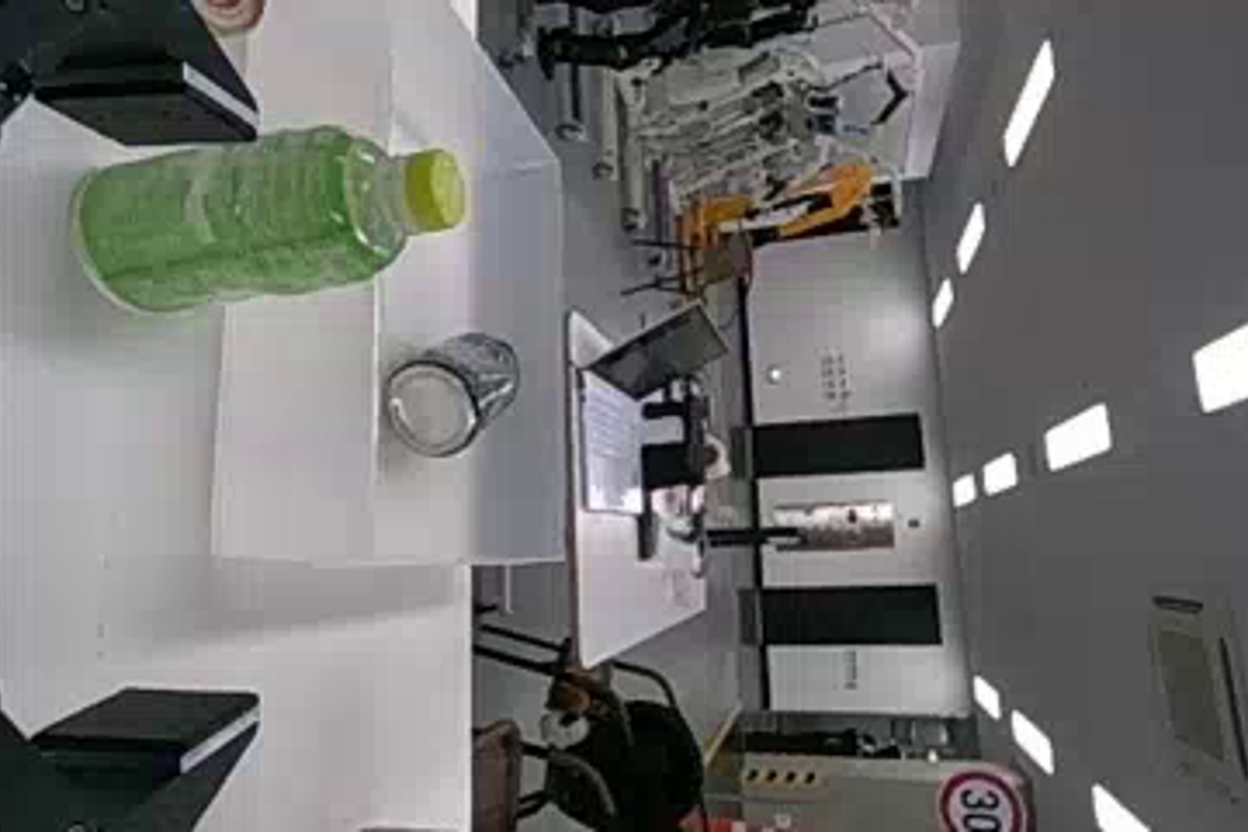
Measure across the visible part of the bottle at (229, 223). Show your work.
Actual size ≈ 15.1 cm
Edges: (79, 250), (461, 183)
Size in pixels = sqrt((461 - 79)^2 + (250 - 183)^2) = 388 px
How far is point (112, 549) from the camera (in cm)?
30.7
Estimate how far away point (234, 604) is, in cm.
36.4
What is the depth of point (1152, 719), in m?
3.869
